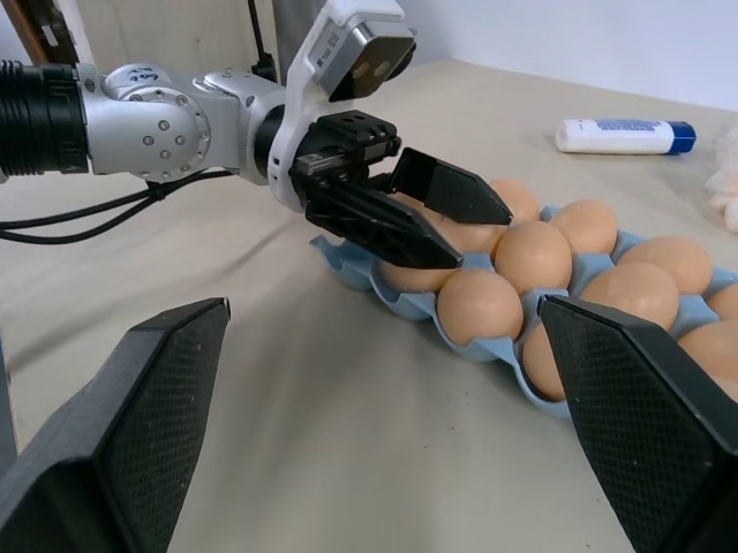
Question: Tell me the distance between the egg carton at [507, 346] and the light-blue moulded carton at [345, 256]. I need it in mm.
Answer: 113 millimetres

Question: When you look at this photo, can you tell me which of the two, the egg carton at [507, 346] or the light-blue moulded carton at [345, 256], is positioned farther away from the camera that took it?
Answer: the light-blue moulded carton

Question: Estimate depth: the spot at pixel [432, 480]. I need it in mm.
Answer: 196 millimetres

Question: Is the spot at pixel [668, 232] less than 200 millimetres from the camera?
Answer: no

Question: In terms of depth, which comes first from the camera: the spot at pixel [315, 330] or the spot at pixel [179, 407]?
Answer: the spot at pixel [179, 407]

Question: How far into the scene is the spot at pixel [406, 53], counting from the camera? I need it in mm.
Answer: 225 millimetres

